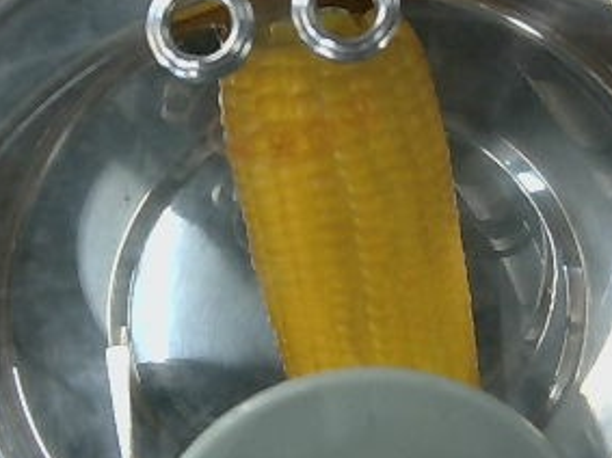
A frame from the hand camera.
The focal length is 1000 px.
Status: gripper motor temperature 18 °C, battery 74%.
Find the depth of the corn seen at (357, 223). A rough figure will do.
That's 223 mm.

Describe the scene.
A yellow ear of corn sits in front of a shiny, rounded surface that looks like a clear or metallic bowl or pot. Two shiny metal rings appear at the top, and a pale grey rounded shape covers part of the bottom. A thin white-tipped piece is visible at the lower left.

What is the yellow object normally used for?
It is normally cooked and eaten as food.

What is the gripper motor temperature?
The gripper motor temperature is 18 °C.

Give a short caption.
Yellow corn against a shiny round container

